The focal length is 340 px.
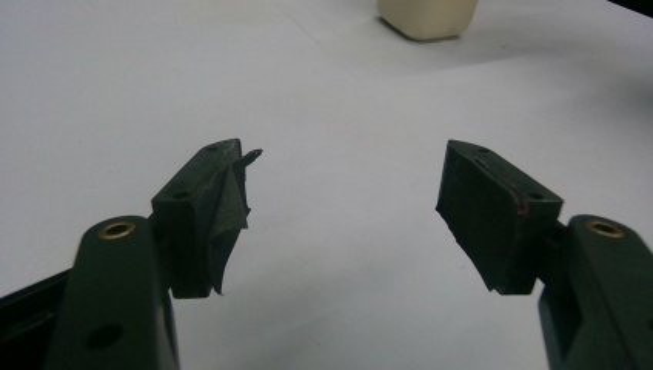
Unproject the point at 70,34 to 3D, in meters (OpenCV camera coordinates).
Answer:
(-0.207, -0.122, 0.268)

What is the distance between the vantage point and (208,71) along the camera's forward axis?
254mm

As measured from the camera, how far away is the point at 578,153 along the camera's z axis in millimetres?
237

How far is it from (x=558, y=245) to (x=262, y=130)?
0.572 ft

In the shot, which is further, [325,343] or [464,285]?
[464,285]

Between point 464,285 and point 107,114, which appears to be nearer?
point 464,285

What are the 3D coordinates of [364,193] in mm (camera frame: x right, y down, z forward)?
(21, 4, 186)

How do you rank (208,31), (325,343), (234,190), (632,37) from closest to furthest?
(234,190), (325,343), (208,31), (632,37)

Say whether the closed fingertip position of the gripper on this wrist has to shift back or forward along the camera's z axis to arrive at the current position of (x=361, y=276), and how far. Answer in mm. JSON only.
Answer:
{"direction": "forward", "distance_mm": 43}

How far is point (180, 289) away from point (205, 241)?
1.4cm

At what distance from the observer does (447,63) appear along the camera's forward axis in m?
0.31

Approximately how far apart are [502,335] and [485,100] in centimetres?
19.5

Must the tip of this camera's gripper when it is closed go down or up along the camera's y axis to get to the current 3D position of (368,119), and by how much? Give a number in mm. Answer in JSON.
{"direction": "up", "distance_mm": 42}

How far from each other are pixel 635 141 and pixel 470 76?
13.4cm

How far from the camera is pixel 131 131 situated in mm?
198

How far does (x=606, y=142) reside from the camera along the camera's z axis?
251 mm

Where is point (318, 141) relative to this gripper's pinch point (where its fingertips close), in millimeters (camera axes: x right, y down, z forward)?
(-10, -23, 104)

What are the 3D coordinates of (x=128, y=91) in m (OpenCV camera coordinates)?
(-0.134, -0.063, 0.225)

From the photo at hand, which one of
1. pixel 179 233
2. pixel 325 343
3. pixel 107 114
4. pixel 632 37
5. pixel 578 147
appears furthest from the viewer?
pixel 632 37

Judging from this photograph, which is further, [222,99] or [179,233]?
[222,99]

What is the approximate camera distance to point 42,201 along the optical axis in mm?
158

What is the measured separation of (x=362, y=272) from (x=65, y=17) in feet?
1.09

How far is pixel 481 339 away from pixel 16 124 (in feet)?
0.88

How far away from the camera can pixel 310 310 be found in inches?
5.40

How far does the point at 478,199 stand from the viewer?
0.09m

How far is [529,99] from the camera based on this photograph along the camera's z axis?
0.28 m

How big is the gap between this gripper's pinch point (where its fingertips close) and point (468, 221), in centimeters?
4.1
